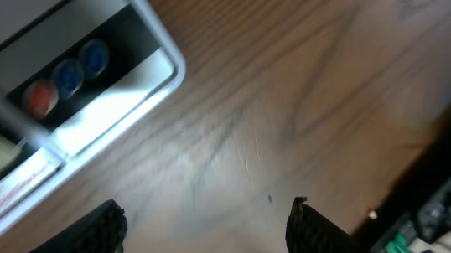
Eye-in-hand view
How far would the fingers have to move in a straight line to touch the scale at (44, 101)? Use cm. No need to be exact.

about 8 centimetres

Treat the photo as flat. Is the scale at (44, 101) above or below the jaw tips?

above

